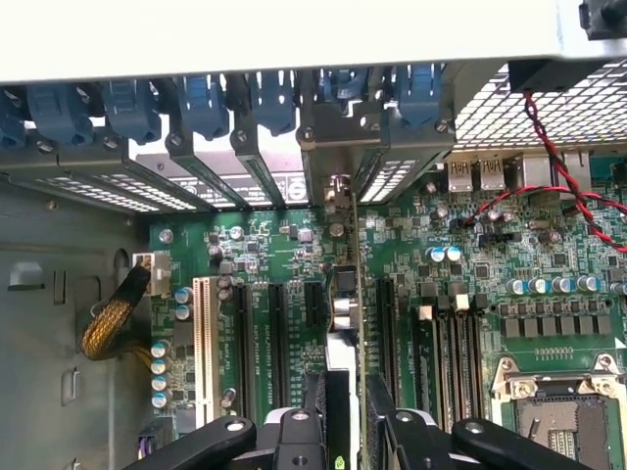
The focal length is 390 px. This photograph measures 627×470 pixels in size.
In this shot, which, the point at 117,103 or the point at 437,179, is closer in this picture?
the point at 117,103

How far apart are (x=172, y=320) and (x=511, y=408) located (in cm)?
19.9

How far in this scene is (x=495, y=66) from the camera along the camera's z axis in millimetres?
109

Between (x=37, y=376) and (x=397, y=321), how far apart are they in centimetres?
17.0

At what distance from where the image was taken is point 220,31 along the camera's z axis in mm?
77

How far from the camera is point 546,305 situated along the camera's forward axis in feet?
0.72

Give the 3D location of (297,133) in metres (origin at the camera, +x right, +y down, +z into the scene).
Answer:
(-0.005, -0.032, 0.116)

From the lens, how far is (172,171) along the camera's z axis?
0.14 m

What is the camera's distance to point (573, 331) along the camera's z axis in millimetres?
214

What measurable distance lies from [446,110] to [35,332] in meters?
0.17

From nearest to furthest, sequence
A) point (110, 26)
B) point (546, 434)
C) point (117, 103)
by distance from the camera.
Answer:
point (110, 26) → point (117, 103) → point (546, 434)

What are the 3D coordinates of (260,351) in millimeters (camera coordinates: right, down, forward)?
(-30, 64, 220)

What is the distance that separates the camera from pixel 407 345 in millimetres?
219

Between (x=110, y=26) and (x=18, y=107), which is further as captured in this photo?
(x=18, y=107)

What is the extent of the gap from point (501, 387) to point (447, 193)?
114mm

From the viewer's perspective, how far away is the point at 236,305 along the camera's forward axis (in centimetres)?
21.9

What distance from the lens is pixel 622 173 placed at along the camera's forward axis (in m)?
0.22
